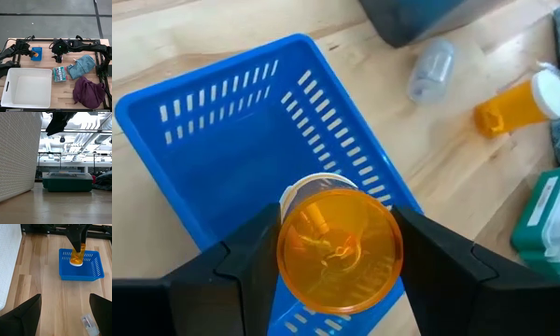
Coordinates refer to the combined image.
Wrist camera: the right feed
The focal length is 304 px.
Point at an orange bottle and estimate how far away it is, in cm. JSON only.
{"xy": [338, 247], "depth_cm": 9.2}
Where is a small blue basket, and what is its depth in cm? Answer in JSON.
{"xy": [241, 140], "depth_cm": 20.4}
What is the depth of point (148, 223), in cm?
17.1
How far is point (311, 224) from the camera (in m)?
0.092
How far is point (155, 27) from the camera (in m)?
0.199
